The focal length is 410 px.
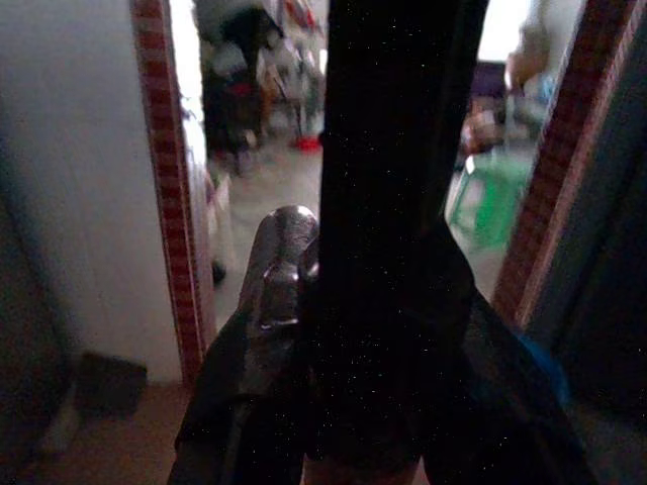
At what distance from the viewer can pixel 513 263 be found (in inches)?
43.88

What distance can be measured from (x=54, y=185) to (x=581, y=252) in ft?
3.867

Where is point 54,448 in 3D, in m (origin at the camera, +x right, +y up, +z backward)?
(-0.604, -0.459, -0.902)

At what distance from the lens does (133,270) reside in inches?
36.86

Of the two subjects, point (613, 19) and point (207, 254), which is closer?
point (613, 19)

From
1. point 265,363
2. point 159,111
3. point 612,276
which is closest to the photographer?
point 265,363

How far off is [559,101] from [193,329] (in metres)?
1.033

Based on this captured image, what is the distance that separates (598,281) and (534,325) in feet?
0.638

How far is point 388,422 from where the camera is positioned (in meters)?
0.066

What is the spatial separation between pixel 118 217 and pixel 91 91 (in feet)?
0.846

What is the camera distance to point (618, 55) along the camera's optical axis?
82.7cm

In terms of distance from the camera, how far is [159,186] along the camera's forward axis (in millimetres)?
841

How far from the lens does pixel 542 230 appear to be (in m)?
0.994

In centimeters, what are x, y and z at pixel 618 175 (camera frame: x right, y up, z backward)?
(62.3, 14.0, -87.9)

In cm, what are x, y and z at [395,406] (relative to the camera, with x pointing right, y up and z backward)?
(1.1, -2.6, -6.4)

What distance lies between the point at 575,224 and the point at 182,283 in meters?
0.913

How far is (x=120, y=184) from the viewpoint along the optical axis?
84.1cm

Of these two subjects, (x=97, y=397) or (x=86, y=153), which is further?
(x=97, y=397)

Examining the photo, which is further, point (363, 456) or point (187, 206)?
point (187, 206)

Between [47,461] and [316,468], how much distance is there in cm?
111.8

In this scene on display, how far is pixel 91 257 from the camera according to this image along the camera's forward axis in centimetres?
92.1

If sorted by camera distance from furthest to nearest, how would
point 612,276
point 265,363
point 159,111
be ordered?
1. point 612,276
2. point 159,111
3. point 265,363

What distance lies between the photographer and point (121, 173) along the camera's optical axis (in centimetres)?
83.0
